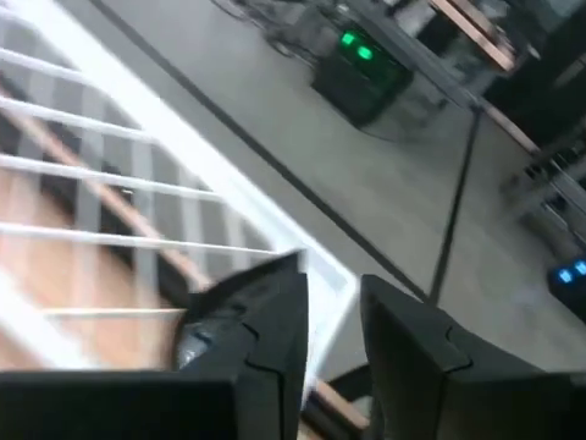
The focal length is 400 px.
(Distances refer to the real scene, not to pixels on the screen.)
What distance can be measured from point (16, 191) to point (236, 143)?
1.312m

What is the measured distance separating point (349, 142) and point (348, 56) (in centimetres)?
44.2

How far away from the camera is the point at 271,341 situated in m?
0.067

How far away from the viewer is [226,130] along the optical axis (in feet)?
5.255

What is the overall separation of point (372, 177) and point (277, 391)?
198.9cm

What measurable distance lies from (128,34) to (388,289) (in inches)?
71.96

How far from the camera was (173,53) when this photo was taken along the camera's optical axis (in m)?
1.682

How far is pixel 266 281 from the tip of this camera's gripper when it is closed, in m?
0.074

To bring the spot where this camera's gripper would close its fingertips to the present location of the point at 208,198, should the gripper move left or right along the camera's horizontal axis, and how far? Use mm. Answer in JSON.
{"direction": "left", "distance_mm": 58}

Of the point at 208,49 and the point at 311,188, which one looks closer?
the point at 311,188

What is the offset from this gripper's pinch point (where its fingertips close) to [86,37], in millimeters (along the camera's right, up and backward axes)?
(-132, 125, -122)

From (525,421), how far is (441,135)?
303.8 centimetres

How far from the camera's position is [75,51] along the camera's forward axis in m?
0.223

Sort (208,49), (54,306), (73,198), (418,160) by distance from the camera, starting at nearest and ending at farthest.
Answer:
1. (54,306)
2. (73,198)
3. (208,49)
4. (418,160)

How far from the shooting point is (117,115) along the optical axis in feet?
0.700

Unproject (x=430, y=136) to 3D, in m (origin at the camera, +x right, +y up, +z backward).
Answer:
(0.952, 0.580, -2.733)

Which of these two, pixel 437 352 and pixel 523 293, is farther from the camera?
pixel 523 293

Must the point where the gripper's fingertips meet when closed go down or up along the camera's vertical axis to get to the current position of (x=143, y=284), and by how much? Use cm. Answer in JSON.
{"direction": "down", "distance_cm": 3.3}

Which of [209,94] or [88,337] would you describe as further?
[209,94]

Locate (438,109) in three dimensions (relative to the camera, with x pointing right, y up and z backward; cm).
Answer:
(112.0, 84.8, -302.3)

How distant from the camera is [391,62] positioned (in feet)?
6.491

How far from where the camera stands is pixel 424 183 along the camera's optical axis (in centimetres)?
227.3

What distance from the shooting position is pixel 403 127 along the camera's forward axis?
2.551 meters

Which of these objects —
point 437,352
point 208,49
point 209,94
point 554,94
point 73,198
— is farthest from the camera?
point 554,94

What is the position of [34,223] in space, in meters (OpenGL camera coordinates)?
(-0.196, -0.002, -0.301)

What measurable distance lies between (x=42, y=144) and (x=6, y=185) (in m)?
0.046

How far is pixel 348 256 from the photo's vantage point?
1.571 metres
